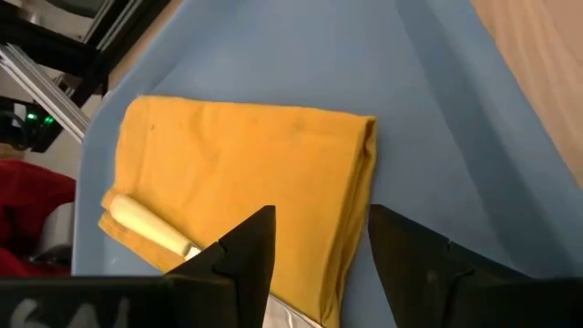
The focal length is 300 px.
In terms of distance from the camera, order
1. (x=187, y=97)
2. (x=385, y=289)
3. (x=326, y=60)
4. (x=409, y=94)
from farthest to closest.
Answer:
1. (x=187, y=97)
2. (x=326, y=60)
3. (x=409, y=94)
4. (x=385, y=289)

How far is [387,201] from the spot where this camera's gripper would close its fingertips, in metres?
0.028

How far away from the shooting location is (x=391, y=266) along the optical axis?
0.281 feet

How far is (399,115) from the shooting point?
0.375 ft

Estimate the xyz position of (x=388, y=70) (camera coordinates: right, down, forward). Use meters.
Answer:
(0.039, -0.039, 0.120)

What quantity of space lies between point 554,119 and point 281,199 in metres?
0.105

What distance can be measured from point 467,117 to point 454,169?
0.059ft

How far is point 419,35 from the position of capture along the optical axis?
11.1cm

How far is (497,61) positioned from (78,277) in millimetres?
119

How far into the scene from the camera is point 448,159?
0.326 ft

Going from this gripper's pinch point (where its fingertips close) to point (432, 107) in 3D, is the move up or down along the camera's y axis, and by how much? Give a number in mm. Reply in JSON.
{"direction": "up", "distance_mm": 39}

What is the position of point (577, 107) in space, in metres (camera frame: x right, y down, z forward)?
(0.078, -0.016, 0.080)

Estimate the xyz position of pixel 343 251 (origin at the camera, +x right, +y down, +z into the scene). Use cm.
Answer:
(2.2, 3.6, 12.4)

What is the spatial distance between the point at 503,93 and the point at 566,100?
1.5cm

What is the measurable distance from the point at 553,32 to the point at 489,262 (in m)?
0.073

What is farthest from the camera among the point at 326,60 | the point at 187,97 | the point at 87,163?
the point at 87,163

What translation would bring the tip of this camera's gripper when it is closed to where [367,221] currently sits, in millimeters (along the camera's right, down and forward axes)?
(21, 5, 13)

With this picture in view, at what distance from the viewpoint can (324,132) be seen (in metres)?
0.136

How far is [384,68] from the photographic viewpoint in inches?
4.76

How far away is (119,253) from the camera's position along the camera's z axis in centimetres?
24.6

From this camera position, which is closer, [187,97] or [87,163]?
[187,97]

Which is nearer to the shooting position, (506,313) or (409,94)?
(506,313)

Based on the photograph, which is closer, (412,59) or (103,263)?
(412,59)

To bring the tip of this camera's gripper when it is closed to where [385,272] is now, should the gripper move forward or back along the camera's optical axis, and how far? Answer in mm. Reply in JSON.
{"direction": "back", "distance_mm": 20}

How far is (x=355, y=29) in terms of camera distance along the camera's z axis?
0.439ft

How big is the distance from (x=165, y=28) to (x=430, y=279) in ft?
0.845

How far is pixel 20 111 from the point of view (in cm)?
43.8
